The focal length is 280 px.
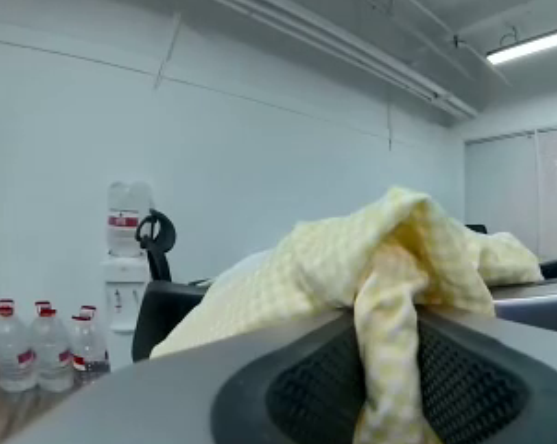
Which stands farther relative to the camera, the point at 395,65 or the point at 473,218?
the point at 473,218

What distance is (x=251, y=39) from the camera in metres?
2.265

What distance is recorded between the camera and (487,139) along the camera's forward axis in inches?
113.39

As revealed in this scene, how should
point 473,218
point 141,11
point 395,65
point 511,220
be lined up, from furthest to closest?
point 473,218, point 511,220, point 395,65, point 141,11

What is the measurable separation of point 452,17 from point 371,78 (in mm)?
1297

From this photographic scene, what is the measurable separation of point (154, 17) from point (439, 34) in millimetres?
3185

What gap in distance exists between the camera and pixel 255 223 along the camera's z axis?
2.397 metres

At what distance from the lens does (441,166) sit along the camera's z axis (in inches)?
131.94

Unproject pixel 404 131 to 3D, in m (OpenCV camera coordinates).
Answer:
(1.520, -1.113, 3.059)

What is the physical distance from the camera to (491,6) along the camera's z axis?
1807mm

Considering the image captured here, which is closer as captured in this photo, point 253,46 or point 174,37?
point 174,37

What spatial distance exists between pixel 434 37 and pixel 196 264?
3656 mm

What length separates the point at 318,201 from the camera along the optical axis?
2.612 metres

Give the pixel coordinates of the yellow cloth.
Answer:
[390,347]

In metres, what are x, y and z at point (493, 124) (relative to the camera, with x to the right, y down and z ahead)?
(2.802, -1.266, 2.781)

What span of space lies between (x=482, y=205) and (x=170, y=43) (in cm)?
394.0

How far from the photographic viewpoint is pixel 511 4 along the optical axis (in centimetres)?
159.7

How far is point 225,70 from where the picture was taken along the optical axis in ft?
7.252
